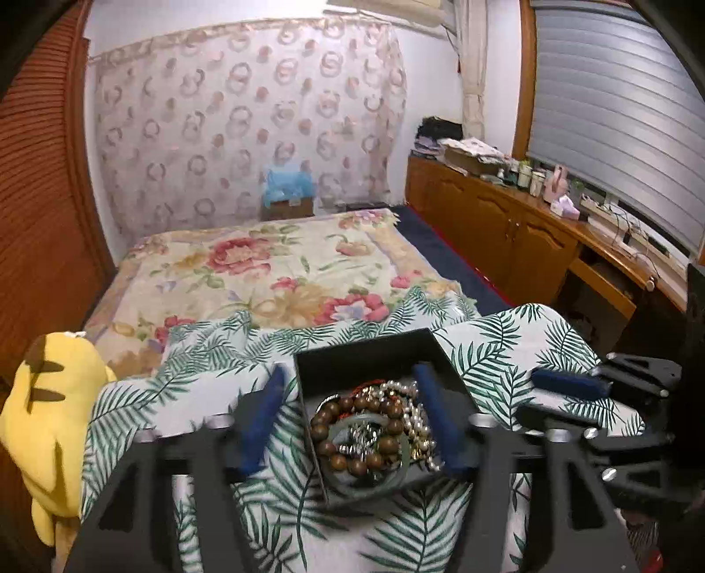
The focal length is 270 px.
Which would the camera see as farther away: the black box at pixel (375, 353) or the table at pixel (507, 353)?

The table.

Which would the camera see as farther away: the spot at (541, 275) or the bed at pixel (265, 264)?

The spot at (541, 275).

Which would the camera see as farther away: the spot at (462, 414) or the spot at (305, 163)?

The spot at (305, 163).

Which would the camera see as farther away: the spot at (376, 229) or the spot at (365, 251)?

The spot at (376, 229).

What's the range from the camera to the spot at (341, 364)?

0.237m.

